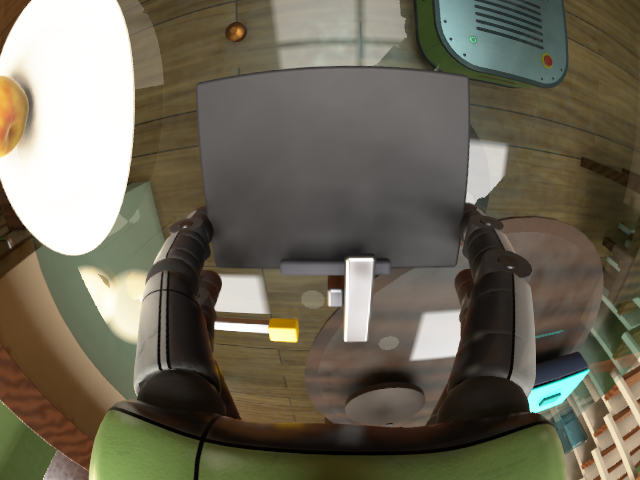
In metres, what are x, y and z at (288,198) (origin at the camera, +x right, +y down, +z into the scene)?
(-0.013, -0.018, 0.116)

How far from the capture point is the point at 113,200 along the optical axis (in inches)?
6.85

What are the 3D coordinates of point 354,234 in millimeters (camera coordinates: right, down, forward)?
(15, -2, 119)

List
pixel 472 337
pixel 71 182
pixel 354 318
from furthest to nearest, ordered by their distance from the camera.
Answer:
pixel 71 182, pixel 354 318, pixel 472 337

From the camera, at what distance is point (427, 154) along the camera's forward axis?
10.5cm

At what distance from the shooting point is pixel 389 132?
0.338ft

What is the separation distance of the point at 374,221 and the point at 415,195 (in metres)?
0.021

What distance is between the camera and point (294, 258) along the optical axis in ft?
0.407

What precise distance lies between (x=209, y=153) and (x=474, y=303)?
0.377 feet

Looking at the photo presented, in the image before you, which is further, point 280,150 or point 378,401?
point 378,401

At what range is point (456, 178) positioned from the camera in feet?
0.351

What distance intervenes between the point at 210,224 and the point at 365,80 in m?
0.092

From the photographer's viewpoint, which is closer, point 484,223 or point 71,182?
point 484,223

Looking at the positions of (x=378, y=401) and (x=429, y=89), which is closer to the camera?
(x=429, y=89)

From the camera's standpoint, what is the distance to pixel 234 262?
12.8 centimetres

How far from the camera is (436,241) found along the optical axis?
11.8 cm

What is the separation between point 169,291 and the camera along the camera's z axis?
65 millimetres

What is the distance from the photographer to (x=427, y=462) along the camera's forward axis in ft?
0.079

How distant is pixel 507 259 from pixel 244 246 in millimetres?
108

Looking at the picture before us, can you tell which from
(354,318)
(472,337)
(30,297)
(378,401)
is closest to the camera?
(472,337)

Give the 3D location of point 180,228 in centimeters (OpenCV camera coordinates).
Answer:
(-5.9, -0.5, 10.6)

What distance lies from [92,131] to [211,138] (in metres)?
0.156

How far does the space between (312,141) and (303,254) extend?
50 millimetres
